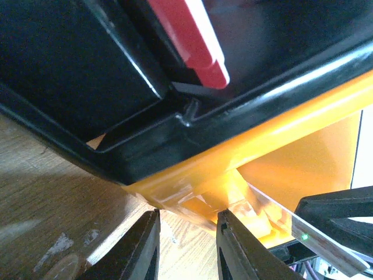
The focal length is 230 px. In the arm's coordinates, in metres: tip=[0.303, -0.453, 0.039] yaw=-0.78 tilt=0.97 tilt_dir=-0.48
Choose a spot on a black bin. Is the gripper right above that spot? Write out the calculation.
Black bin: pixel (87, 70)
Spot straight below the gripper: (187, 224)
Error right in the image ≈ -0.050 m
Error up in the image ≈ 0.056 m
Image right, in the arm's axes = (cos(yaw), sin(yaw)) = (cos(-0.78), sin(-0.78)) = (0.711, -0.703)
Image up, in the arm's axes = (-sin(yaw), cos(yaw)) = (0.703, 0.711)
Move = error right × image right + error up × image up = -0.050 × (0.711, -0.703) + 0.056 × (0.703, 0.711) = (0.004, 0.075) m
New position = tip + move = (0.303, -0.453) + (0.004, 0.075) = (0.307, -0.378) m
Length of the move = √(0.004² + 0.075²) = 0.075 m
Lined up (within 0.02 m)? 0.075 ≥ 0.02, so no
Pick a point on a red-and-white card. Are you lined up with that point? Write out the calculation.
Red-and-white card: pixel (192, 41)
Spot straight below the gripper: (187, 224)
Error right in the image ≈ -0.042 m, after correcting for the viewing angle (in raw pixels, the point is right of the landing spot)
Error up in the image ≈ 0.060 m
Image right, in the arm's axes = (cos(yaw), sin(yaw)) = (cos(-0.78), sin(-0.78)) = (0.711, -0.703)
Image up, in the arm's axes = (-sin(yaw), cos(yaw)) = (0.703, 0.711)
Move = error right × image right + error up × image up = -0.042 × (0.711, -0.703) + 0.060 × (0.703, 0.711) = (0.012, 0.072) m
New position = tip + move = (0.303, -0.453) + (0.012, 0.072) = (0.315, -0.381) m
Length of the move = √(0.012² + 0.072²) = 0.073 m
Lined up (within 0.02 m)? 0.073 ≥ 0.02, so no
